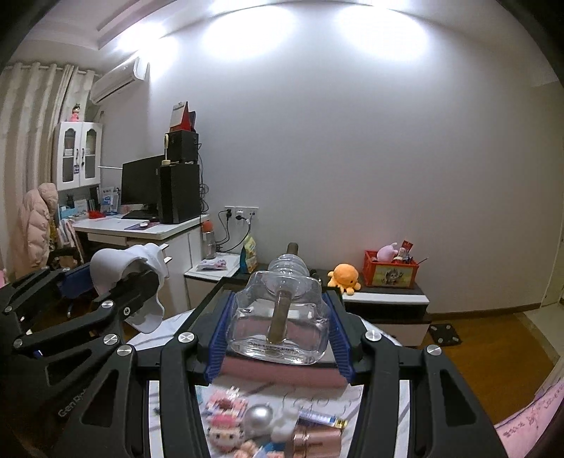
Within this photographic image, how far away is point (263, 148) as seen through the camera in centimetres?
132.0

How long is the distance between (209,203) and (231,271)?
0.54 m

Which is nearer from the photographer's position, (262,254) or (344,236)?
(344,236)

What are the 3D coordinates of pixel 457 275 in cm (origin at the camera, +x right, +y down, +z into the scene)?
(141.3, 26.3, 125.2)

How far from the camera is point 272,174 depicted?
1355 millimetres

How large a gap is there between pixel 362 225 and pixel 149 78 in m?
2.22

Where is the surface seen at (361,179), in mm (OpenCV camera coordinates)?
(524, -391, 1250)

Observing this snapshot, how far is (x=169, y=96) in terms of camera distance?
52.35 inches

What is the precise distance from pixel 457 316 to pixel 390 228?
1.08 meters

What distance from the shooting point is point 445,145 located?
3.424 ft

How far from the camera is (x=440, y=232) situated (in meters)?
1.22

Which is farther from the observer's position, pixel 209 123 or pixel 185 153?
pixel 209 123

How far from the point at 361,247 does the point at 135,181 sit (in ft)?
5.72

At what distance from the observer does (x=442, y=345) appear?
1.05m

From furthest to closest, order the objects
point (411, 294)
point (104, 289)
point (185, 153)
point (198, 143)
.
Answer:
point (198, 143), point (185, 153), point (411, 294), point (104, 289)

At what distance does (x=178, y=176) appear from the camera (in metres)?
1.18

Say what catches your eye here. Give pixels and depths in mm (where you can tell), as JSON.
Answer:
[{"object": "clear glass bottle", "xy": [282, 317]}, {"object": "copper tube", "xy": [317, 440]}, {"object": "low cabinet", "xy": [386, 299], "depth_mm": 1046}, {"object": "silver ball", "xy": [259, 418], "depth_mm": 194}]

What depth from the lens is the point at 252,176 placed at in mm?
1385
